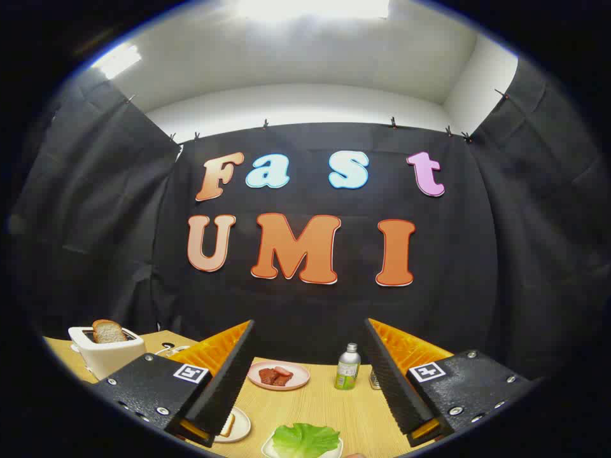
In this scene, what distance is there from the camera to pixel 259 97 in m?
1.512

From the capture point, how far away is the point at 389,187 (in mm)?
849

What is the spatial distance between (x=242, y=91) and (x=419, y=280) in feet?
7.547

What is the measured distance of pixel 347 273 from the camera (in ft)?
2.553

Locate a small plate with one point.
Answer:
(242, 428)

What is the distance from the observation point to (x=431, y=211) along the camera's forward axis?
779mm

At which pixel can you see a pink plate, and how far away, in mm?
(299, 380), 464 mm

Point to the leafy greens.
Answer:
(304, 439)

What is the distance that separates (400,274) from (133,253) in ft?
4.628

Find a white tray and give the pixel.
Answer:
(268,448)

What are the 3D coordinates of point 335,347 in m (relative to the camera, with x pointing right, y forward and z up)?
(0.114, 0.696, -0.539)

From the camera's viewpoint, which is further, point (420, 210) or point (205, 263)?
point (205, 263)

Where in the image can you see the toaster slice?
[108,331]

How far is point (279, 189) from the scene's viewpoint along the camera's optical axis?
96.0 cm

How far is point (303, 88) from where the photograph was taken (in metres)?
1.510

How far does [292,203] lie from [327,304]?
1.678 feet

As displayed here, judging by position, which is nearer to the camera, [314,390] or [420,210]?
[314,390]

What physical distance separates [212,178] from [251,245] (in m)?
0.550

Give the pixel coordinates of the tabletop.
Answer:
(319, 407)

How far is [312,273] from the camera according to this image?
80.2 centimetres

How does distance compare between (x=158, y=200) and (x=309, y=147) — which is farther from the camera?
(x=158, y=200)

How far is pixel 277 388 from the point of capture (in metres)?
0.388

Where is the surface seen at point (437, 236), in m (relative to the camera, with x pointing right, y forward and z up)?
(0.546, 0.742, -0.032)
